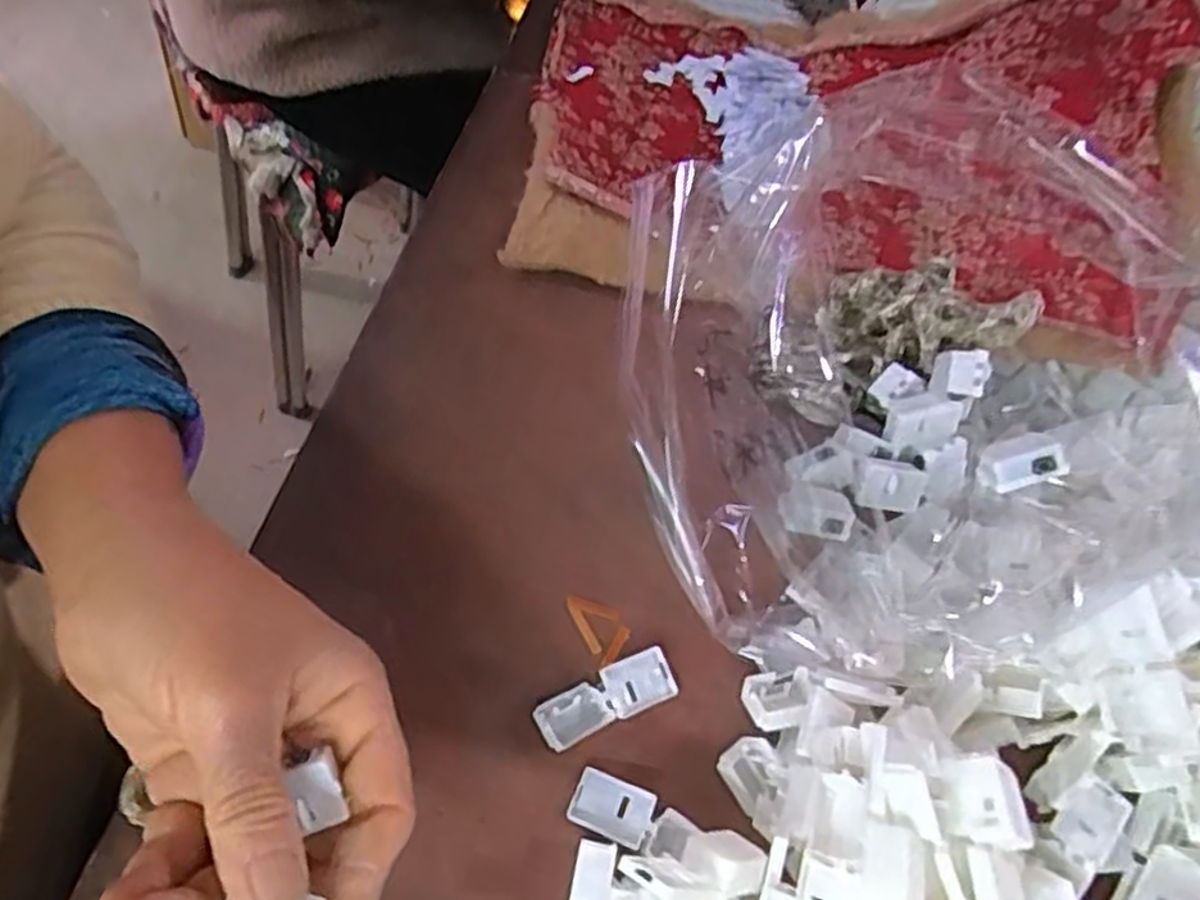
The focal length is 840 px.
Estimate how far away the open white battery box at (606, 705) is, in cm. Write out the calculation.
Edge pixels: (538, 730), (669, 666)
Actual span: about 5.5 cm
Span in pixels = sqrt((669 - 538)^2 + (730 - 666)^2) = 146 px
Depth = focal length * actual span / span in pixels = 840 * 5.5 / 146 = 31.6 cm
